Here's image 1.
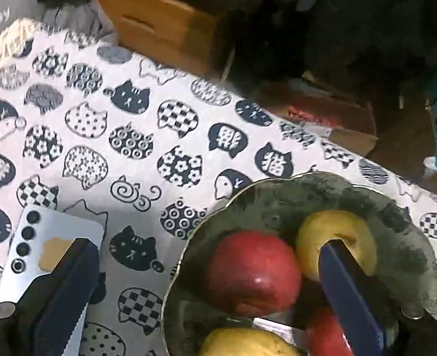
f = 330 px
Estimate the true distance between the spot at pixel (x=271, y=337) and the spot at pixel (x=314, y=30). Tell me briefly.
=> About 16.3 inches.
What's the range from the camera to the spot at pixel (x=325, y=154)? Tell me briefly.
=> 12.9 inches.
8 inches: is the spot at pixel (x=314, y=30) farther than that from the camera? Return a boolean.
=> True
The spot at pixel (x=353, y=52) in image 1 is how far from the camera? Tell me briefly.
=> Looks like 18.4 inches.
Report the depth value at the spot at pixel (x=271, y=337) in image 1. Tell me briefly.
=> Roughly 8.2 inches from the viewpoint.
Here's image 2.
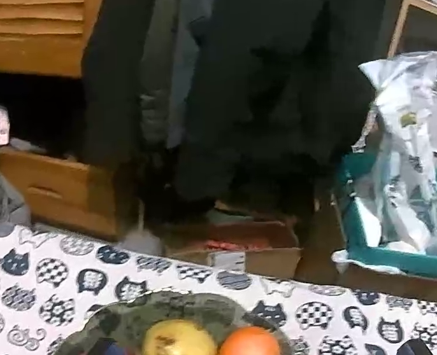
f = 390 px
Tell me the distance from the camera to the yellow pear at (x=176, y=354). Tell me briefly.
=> 11.7 inches.
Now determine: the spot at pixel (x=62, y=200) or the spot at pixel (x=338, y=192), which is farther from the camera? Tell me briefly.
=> Looks like the spot at pixel (x=62, y=200).
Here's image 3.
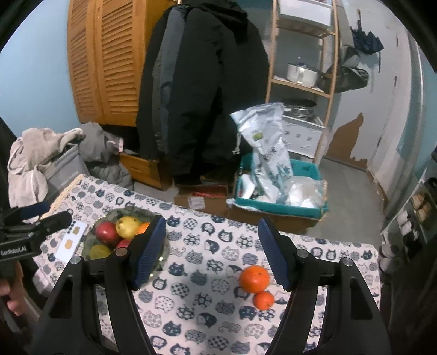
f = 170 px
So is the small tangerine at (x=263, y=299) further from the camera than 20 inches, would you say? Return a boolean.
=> False
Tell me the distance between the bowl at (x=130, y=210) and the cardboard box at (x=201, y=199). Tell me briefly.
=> It comes to 15.5 inches.
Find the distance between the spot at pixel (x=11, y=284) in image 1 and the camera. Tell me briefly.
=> 8.4 inches or so.
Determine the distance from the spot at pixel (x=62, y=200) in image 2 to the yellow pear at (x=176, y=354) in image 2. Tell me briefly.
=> I get 27.0 inches.
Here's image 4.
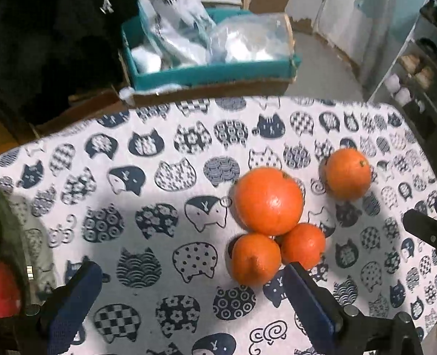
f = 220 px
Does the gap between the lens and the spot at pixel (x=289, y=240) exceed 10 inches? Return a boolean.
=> False
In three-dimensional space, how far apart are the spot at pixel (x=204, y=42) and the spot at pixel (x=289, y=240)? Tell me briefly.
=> About 15.7 inches, straight-line.
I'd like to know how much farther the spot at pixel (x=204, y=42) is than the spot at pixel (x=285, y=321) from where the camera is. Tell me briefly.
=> 8.5 inches behind.
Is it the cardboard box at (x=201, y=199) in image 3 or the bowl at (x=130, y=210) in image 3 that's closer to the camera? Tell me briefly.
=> The bowl is the nearer one.
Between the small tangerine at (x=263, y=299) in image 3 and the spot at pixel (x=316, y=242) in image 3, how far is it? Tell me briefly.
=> Somewhere around 8.6 inches.
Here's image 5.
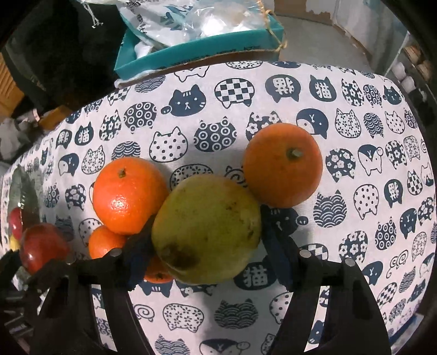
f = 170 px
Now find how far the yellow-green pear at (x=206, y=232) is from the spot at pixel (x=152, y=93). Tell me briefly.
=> Estimated: 6.4 inches.
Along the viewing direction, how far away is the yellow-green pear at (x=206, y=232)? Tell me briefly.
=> It's about 3.0 inches away.
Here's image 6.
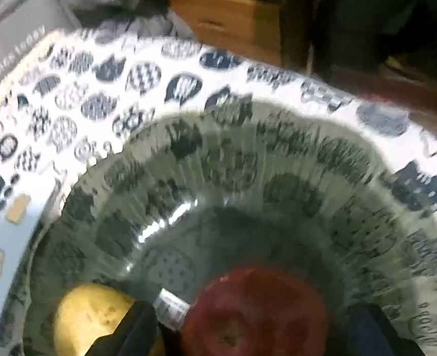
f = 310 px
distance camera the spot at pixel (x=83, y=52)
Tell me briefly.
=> I'd say 13.2 inches.
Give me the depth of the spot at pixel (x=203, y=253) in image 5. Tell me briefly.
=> 2.9 inches or so.
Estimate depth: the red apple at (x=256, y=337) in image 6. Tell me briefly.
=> Close to 4.5 inches.
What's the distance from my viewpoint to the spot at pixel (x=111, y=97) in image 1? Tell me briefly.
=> It's roughly 12.2 inches from the lens.
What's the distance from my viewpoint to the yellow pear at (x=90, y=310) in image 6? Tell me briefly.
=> 5.6 inches, roughly.
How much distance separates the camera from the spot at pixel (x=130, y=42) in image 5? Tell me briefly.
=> It's 11.6 inches away.
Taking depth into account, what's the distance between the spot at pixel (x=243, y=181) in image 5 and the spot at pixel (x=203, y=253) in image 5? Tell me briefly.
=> Around 3.4 inches, point to point.
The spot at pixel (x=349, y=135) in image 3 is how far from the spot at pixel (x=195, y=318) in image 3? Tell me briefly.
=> Somewhere around 70.0 inches.
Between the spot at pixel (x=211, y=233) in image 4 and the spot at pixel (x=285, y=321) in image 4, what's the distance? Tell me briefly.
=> I'd say 4.5 inches.
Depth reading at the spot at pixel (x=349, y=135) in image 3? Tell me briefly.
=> 46.5 inches or so.
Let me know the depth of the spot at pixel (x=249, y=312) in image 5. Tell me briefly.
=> About 4.5 inches from the camera.
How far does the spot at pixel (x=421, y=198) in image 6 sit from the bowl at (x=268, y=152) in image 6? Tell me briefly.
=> Around 4.4 inches.
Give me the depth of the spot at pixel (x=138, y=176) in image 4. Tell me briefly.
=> About 8.4 inches.
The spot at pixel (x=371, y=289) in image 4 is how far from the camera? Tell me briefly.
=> Looks like 7.8 inches.
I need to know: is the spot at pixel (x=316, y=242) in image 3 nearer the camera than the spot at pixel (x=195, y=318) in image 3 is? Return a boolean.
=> False
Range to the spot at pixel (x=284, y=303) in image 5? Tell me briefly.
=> Depth: 4.4 inches.
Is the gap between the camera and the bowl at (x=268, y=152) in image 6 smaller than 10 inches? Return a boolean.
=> True
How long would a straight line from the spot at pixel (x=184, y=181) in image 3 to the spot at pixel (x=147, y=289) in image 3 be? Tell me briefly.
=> Roughly 26.8 inches.
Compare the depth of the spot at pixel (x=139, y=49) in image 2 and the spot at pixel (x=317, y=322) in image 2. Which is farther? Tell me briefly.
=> The spot at pixel (x=139, y=49) in image 2, I'd say.
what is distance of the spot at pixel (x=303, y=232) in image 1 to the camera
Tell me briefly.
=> Roughly 9.5 inches.
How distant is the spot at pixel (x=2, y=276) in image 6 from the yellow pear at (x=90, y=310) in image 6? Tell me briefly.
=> Close to 5.8 inches.
